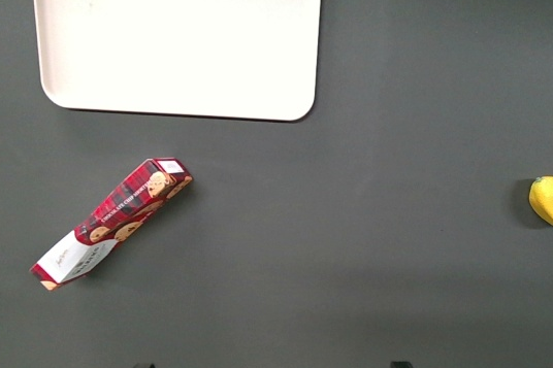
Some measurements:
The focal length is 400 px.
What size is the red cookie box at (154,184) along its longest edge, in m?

0.250 m, roughly.

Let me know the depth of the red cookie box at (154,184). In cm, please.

About 51.5 cm.

